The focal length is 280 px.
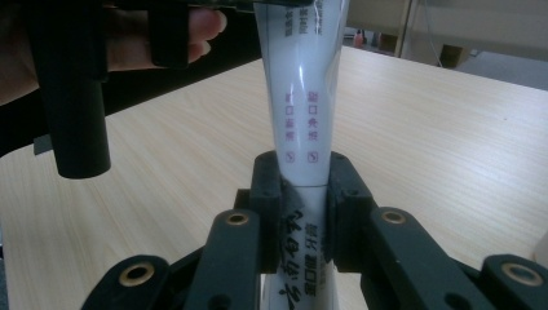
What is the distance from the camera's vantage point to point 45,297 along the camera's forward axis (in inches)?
7.94

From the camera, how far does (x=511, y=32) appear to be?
1169mm

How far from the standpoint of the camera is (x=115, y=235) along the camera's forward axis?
241 millimetres

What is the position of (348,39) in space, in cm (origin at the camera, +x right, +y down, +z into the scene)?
(63.2, -97.7, 236.8)

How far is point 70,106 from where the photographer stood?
0.150 m

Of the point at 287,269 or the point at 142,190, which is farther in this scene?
the point at 142,190

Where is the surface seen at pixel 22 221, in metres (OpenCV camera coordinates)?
(-0.234, 0.062, 0.261)

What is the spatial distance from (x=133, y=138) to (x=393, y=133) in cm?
32.0

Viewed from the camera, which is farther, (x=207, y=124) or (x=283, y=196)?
(x=207, y=124)

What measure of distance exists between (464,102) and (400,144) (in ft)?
0.458

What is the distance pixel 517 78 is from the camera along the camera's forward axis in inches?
63.64

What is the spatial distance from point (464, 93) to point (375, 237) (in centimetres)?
41.4

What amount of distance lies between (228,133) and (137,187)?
0.121m

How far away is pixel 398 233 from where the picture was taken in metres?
0.065

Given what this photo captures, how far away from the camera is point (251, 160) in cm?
30.6

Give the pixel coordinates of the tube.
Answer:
[300, 110]

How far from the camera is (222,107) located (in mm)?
405

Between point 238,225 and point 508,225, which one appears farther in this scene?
point 508,225
